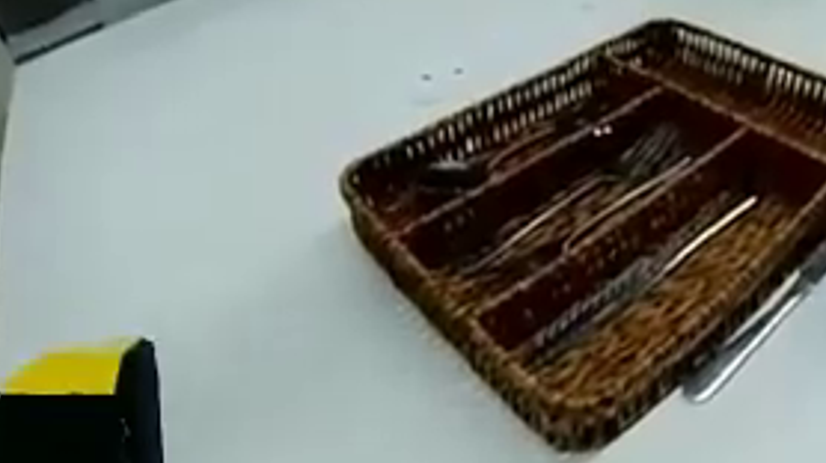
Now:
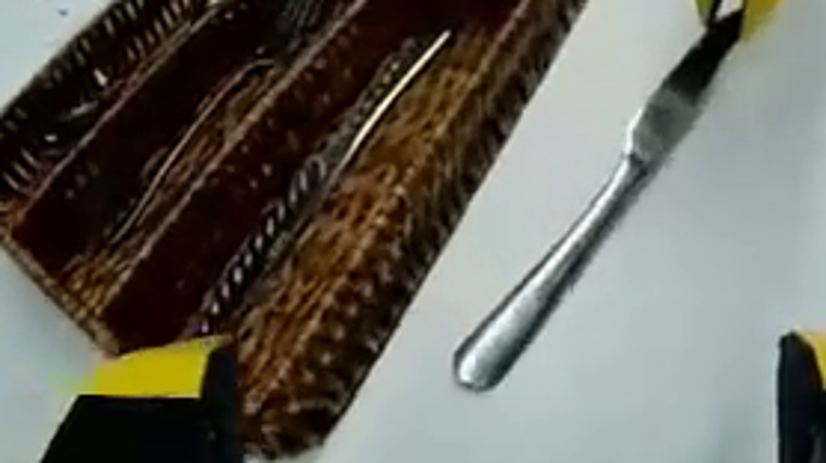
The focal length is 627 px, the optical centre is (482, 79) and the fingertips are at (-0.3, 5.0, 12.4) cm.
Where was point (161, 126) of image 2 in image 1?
[525, 200]
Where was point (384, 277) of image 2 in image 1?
[681, 354]
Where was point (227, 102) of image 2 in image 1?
[581, 200]
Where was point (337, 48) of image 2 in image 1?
[683, 187]
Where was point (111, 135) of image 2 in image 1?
[492, 197]
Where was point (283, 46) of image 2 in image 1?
[628, 169]
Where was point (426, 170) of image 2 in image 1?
[733, 293]
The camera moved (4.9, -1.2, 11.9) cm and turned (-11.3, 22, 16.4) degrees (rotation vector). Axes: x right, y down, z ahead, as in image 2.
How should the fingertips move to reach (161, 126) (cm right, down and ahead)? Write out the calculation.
Same point in image 1: (525, 200)
Lens distortion: too large to triangulate
Estimated depth ≈ 30.9 cm
Right of the camera ≈ -17.5 cm
Down from the camera ≈ 2.5 cm
Offset = (right, down, depth) - fingertips = (-17.5, 2.5, 30.9) - (-0.3, 5.0, 12.4) = (-17.2, -2.5, 18.5) cm
Would closing now pinch that exact spot? no
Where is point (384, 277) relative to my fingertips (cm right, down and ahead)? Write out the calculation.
Same point in image 1: (681, 354)
Lens distortion: too large to triangulate
Estimated depth ≈ 21.8 cm
Right of the camera ≈ -3.6 cm
Down from the camera ≈ 7.2 cm
Offset = (right, down, depth) - fingertips = (-3.6, 7.2, 21.8) - (-0.3, 5.0, 12.4) = (-3.3, 2.2, 9.4) cm
Would closing now pinch that exact spot? no
